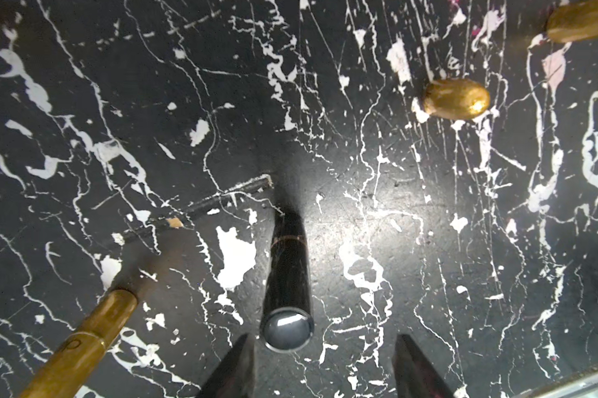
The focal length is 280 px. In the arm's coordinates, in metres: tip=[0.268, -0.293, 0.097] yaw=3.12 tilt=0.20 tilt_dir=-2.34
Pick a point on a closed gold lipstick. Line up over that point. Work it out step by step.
Closed gold lipstick: at (67, 363)
Where the gripper would land: (310, 233)
Gap right in the picture: about -0.117 m
Gap up in the picture: about -0.034 m
Picture right, in the arm's axes = (cos(yaw), sin(yaw)) = (cos(3.12), sin(3.12)) = (-1.000, 0.022)
Picture up, in the arm's axes = (-sin(yaw), cos(yaw)) = (-0.022, -1.000)
Move = gap right * picture right + gap up * picture up = -0.117 * (-1.000, 0.022) + (-0.034) * (-0.022, -1.000) = (0.118, 0.031) m
New position = tip + move = (0.268, -0.293) + (0.118, 0.031) = (0.386, -0.262) m
Distance to move = sqrt(0.118^2 + 0.031^2) = 0.122 m
Lined up before the move (within 0.02 m)? 0.122 >= 0.02, so no
